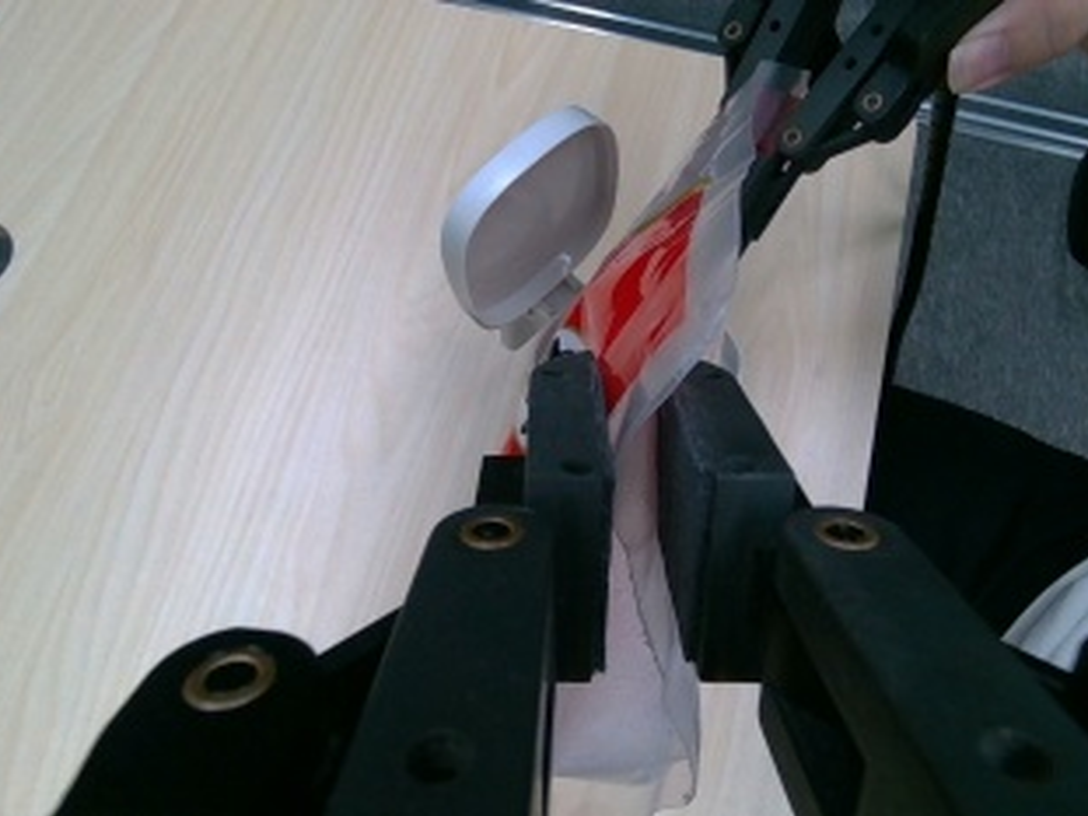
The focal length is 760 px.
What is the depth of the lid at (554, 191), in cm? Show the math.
True size ≈ 7.5 cm
Edges: (455, 291), (613, 133)
Apparent size = √((613 - 455)² + (291 - 133)²) = 223 px
Distance = focal length × true size / apparent size = 760 × 7.5 / 223 = 25.6 cm
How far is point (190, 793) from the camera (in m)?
0.051
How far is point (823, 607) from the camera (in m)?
0.068
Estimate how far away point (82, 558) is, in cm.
37.4
